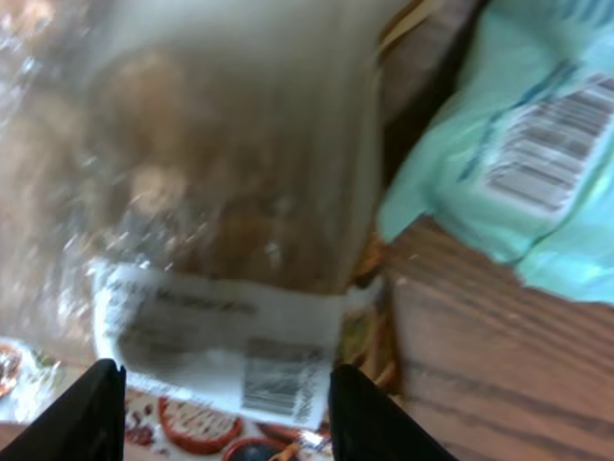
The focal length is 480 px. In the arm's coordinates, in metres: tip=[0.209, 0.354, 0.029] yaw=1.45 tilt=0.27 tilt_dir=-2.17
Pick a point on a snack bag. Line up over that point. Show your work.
Snack bag: at (558, 171)
Going straight down, the gripper lands at: (244, 373)
Error right in the picture ≈ 0.054 m
Error up in the picture ≈ 0.044 m
Picture right, in the arm's axes = (cos(yaw), sin(yaw)) = (cos(1.45), sin(1.45)) = (0.121, 0.993)
Picture up, in the arm's axes = (-sin(yaw), cos(yaw)) = (-0.993, 0.121)
Move = error right * picture right + error up * picture up = 0.054 * (0.121, 0.993) + 0.044 * (-0.993, 0.121) = (-0.037, 0.059) m
New position = tip + move = (0.209, 0.354) + (-0.037, 0.059) = (0.172, 0.413) m
Length of the move = sqrt((-0.037)^2 + 0.059^2) = 0.070 m
Lined up before the move (within 0.02 m)? 0.070 >= 0.02, so no
